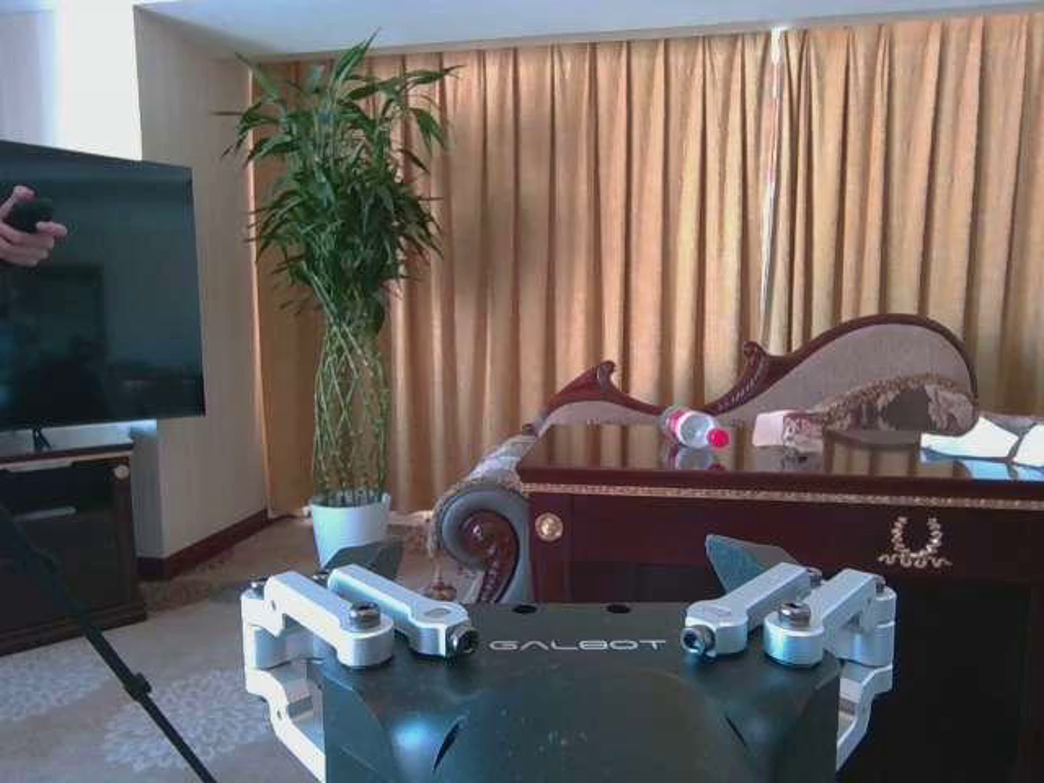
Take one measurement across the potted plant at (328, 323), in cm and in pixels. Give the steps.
Physical size ≈ 188.1 cm
Edge pixels: (318, 553), (341, 56)
Size in pixels = √((341 - 318)² + (553 - 56)²) = 498 px
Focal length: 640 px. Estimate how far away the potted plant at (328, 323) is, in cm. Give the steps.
Depth = focal length × physical size / size in pixels = 640 × 188.1 / 498 = 241.7 cm
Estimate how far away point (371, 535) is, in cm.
254.2
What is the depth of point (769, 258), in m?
2.931
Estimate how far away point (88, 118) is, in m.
2.493
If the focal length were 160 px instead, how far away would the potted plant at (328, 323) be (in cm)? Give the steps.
Depth = focal length × physical size / size in pixels = 160 × 188.1 / 498 = 60.4 cm
